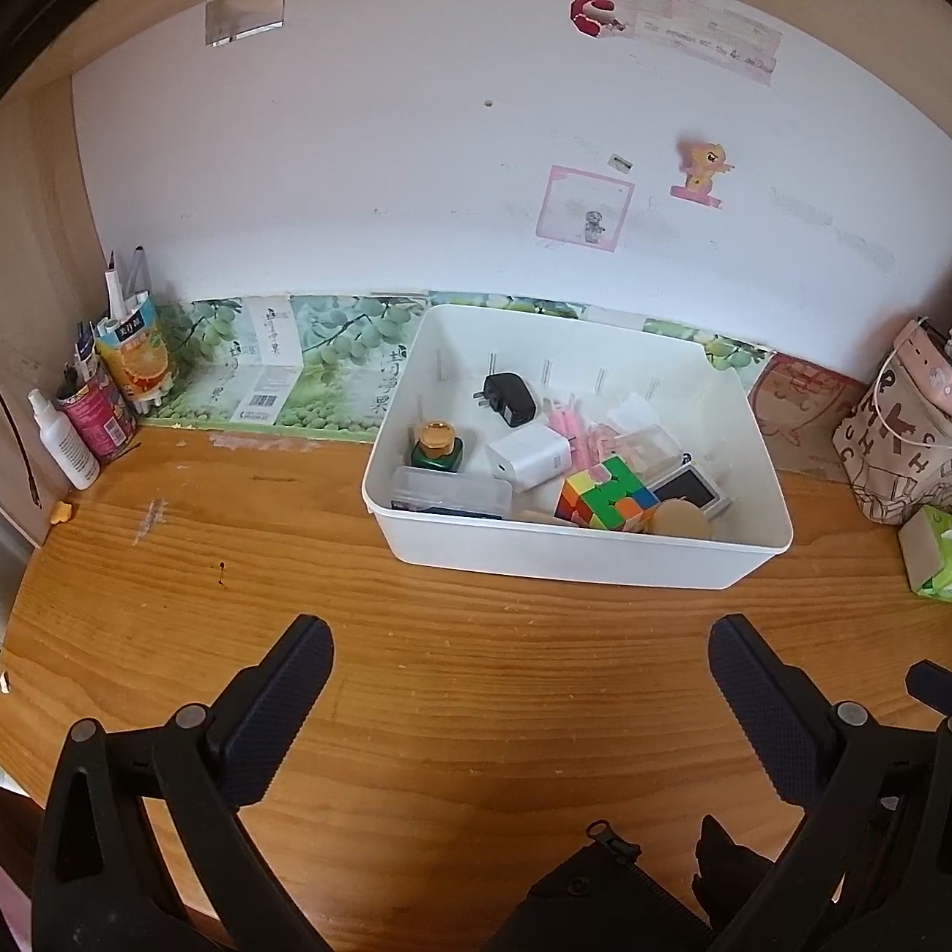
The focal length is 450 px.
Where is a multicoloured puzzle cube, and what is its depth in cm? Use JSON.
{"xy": [602, 497], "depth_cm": 33.4}
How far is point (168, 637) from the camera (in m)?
0.274
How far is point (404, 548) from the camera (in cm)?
31.9
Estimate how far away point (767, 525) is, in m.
0.325
